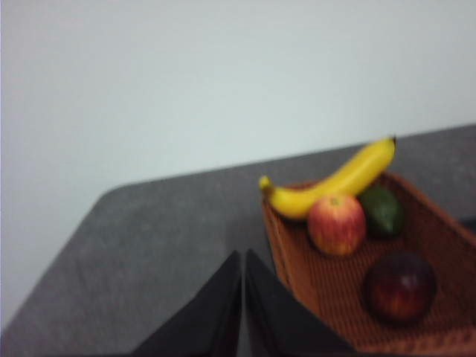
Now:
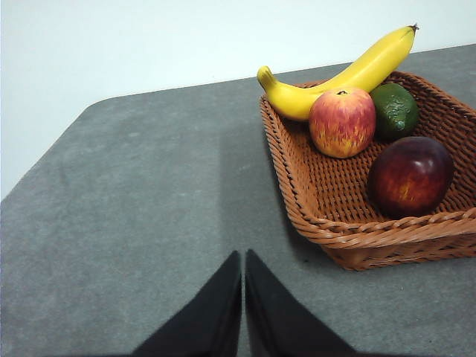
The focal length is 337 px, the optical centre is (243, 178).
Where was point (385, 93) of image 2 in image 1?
[373, 199]
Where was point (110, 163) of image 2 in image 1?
[124, 259]
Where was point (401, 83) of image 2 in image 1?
[387, 185]
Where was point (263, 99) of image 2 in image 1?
[264, 201]
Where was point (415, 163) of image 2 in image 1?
[401, 280]
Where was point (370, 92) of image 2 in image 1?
[359, 197]
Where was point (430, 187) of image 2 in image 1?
[416, 303]
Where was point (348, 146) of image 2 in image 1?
[343, 249]
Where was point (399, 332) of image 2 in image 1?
out of view
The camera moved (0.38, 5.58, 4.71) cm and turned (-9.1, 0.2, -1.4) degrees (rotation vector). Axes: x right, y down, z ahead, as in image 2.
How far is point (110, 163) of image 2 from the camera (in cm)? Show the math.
Match in image 1: (124, 259)
Lens distortion: small
With the camera's turn undone = (124, 259) rotated by (9.1, -0.2, 1.4) degrees = (124, 201)
Disparity in y = 201 - 163 = 38 px
Pixels from centre = 201 - 178 = 23 px
Depth = (focal length × move down - pixels from centre × move ahead) / disparity = (337 × 5.58 - 23 × 4.71) / 38 = (1880.46 - 108.33) / 38 = 1772.13 / 38 = 46.6 cm
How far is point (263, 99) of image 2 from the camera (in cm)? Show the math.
Match in image 1: (264, 201)
Lens distortion: small
With the camera's turn undone = (264, 201) rotated by (9.1, -0.2, 1.4) degrees = (263, 148)
Disparity in y = 148 - 99 = 49 px
Pixels from centre = 148 - 178 = -30 px
Depth = (focal length × move down - pixels from centre × move ahead) / disparity = (337 × 5.58 - (-30) × 4.71) / 49 = (1880.46 - (-141.3)) / 49 = 2021.76 / 49 = 41.3 cm
